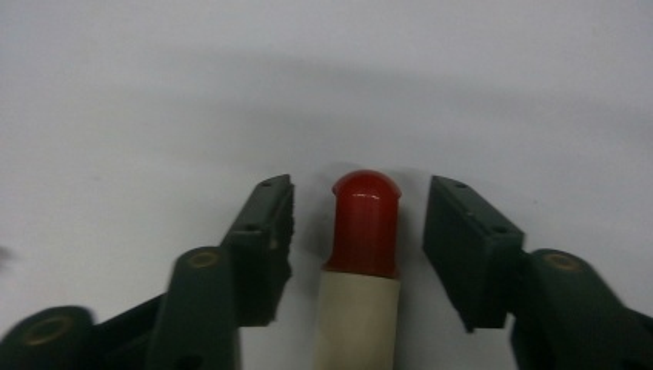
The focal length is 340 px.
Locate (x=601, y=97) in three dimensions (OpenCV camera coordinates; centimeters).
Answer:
(10.5, -3.3, 12.7)

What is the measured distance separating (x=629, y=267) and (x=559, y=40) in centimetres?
8.9

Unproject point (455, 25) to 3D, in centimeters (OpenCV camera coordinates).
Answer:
(5.3, -6.6, 13.8)

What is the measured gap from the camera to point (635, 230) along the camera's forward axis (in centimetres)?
11.3

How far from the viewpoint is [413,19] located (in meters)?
0.139

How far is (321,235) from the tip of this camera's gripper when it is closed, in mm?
15

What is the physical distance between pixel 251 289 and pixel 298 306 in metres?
0.042

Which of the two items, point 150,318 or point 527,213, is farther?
point 527,213

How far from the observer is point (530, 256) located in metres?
0.067

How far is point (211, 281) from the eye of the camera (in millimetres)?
61

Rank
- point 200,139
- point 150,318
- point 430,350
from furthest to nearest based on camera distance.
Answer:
1. point 200,139
2. point 430,350
3. point 150,318

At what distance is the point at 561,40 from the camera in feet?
0.441

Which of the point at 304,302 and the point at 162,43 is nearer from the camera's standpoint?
the point at 304,302

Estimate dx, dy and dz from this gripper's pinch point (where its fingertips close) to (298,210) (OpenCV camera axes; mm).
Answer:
(-19, 2, 4)

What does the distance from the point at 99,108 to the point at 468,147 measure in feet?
0.464

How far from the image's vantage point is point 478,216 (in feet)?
0.235

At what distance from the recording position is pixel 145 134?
0.412 feet

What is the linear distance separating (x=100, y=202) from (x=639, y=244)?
0.609 feet

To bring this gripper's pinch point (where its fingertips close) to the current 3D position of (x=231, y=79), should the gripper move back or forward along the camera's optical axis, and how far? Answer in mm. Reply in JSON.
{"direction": "forward", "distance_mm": 19}

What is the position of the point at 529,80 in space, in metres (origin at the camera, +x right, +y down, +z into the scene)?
(0.079, -0.040, 0.130)

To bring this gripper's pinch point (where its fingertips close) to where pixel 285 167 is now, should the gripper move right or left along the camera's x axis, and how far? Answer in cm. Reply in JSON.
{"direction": "left", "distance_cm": 2.3}

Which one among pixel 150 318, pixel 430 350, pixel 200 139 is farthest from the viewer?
pixel 200 139

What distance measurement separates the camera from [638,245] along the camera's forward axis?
11.1cm

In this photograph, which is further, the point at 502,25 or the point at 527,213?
the point at 502,25

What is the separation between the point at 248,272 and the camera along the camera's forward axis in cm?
6.9

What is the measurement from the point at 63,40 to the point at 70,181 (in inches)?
2.49

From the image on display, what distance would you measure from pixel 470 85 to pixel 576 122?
0.135ft
